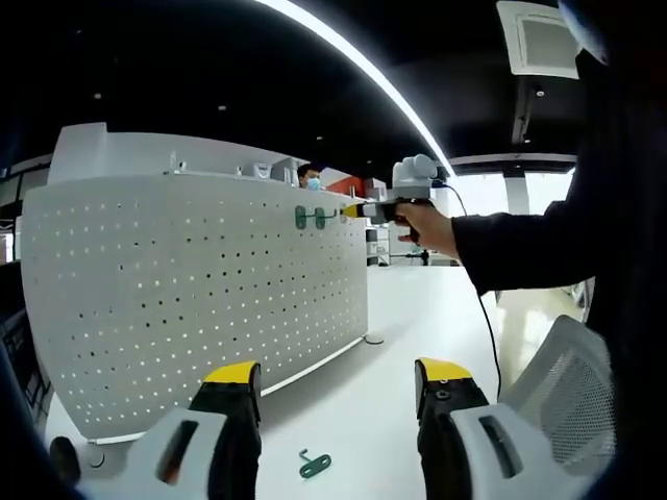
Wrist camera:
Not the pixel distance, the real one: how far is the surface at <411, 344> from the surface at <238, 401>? roughly 520 mm
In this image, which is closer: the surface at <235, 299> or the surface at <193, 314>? the surface at <193, 314>
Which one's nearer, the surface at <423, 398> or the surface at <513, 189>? the surface at <423, 398>
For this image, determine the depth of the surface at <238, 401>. roughly 69 mm
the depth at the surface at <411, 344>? roughly 508 mm
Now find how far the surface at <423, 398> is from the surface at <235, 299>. roughly 294 mm
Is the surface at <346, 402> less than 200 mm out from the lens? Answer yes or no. no
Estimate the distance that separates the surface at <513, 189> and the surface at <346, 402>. roughly 6355 mm
